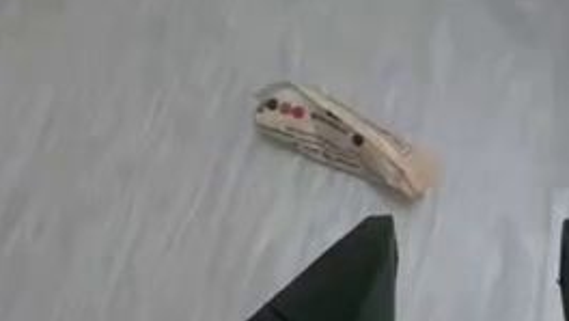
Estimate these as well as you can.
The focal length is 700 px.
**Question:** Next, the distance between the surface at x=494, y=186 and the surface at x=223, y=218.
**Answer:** Roughly 10.8 centimetres in a straight line.

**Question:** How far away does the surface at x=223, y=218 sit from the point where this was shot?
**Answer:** The depth is 28.5 centimetres.

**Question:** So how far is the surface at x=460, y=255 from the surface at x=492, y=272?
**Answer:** My estimate is 1.4 centimetres.

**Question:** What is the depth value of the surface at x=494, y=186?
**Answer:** Depth: 27.0 centimetres.

